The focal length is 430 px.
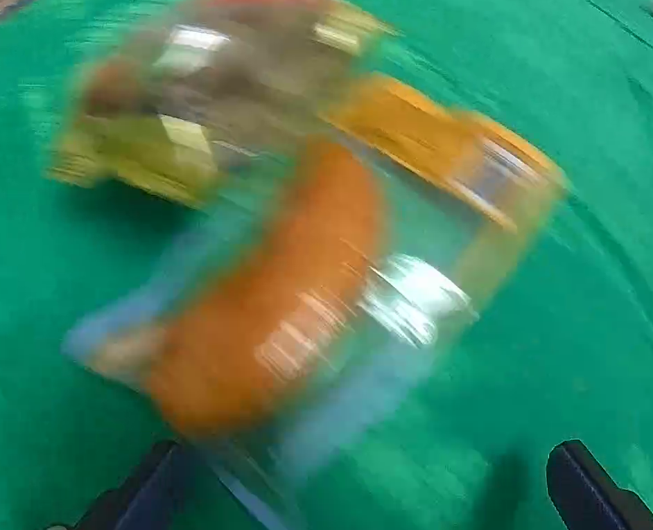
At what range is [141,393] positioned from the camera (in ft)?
0.39

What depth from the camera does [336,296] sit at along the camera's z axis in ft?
0.35

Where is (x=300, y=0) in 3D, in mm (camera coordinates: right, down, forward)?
(-12, -96, 133)

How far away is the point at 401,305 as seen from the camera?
0.442 feet

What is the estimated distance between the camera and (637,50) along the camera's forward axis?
0.25 m

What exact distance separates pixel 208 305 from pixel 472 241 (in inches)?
3.69

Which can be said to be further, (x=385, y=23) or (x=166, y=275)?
(x=385, y=23)

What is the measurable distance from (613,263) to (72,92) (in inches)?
10.77

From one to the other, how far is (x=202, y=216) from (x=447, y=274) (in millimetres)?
88

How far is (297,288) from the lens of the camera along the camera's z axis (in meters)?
0.10

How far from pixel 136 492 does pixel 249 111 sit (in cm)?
10.0

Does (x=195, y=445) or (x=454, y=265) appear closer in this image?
(x=195, y=445)

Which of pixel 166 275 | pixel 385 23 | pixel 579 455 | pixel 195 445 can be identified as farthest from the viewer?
pixel 385 23

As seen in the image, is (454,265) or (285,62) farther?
(454,265)

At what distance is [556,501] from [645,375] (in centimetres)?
7.2

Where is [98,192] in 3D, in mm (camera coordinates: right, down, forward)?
(-93, -32, 155)

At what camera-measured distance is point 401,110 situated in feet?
0.53

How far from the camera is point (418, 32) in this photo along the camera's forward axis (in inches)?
8.40

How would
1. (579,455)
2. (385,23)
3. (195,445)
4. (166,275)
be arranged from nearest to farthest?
1. (579,455)
2. (195,445)
3. (166,275)
4. (385,23)

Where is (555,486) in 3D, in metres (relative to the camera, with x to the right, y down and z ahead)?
(0.063, 0.060, 0.094)

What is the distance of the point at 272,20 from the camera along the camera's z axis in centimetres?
12.3

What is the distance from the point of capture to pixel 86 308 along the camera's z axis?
0.13 meters

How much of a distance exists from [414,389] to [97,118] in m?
0.13
